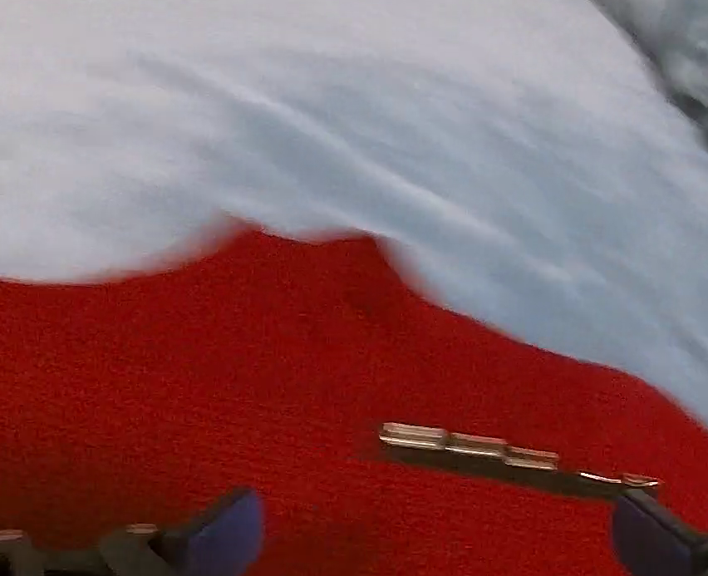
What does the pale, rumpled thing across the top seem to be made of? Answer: It seems to be made of soft cloth.
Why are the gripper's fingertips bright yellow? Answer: They aren't yellow; they're bluish-purple.
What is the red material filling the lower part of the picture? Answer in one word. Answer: Fabric
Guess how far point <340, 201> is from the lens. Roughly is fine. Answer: 15 inches
